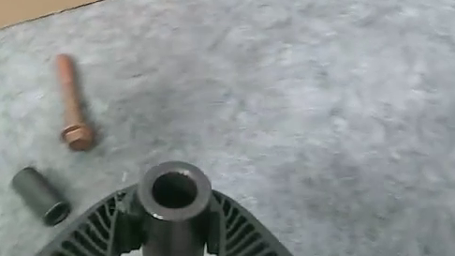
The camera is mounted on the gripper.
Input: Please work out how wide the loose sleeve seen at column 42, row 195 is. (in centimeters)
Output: Something like 1.8 cm.
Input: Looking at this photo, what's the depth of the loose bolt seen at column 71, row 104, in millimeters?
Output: Approximately 265 mm.
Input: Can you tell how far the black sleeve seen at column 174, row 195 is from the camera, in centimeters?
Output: Maybe 11.3 cm.
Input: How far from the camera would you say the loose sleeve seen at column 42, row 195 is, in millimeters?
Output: 234 mm, roughly.
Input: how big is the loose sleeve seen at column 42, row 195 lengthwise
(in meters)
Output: Roughly 0.038 m at its longest.
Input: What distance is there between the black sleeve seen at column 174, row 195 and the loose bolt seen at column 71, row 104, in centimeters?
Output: That's roughly 17.2 cm.
